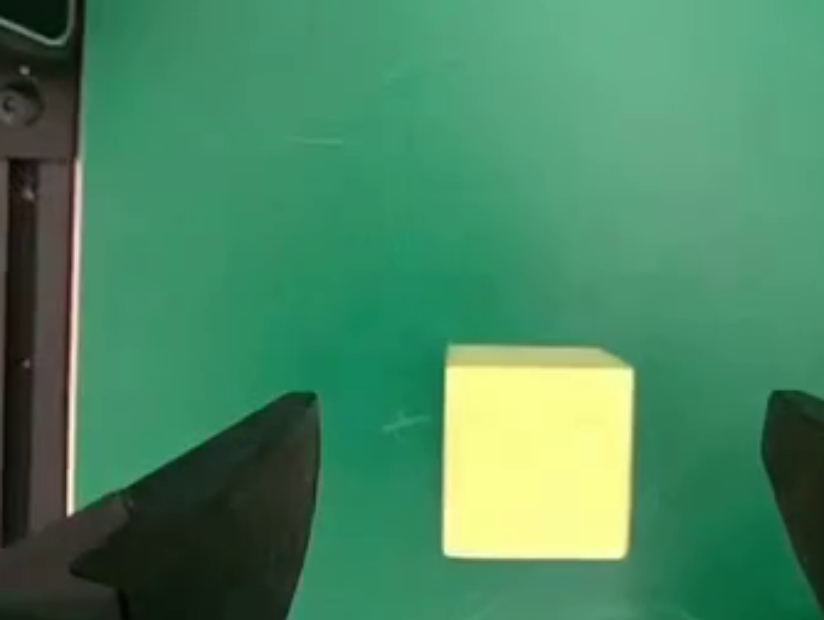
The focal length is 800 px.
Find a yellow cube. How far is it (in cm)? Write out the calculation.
Position in the image: (534, 453)
Edges: (442, 452), (632, 452)
Span in the image = 632 − 442 = 190 px
True span ≈ 3.0 cm
Distance from the camera = focal length × true span / span in the image = 800 × 3.0 / 190 = 12.6 cm
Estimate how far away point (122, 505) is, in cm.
7.1
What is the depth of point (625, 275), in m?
0.160
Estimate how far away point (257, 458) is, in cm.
8.2
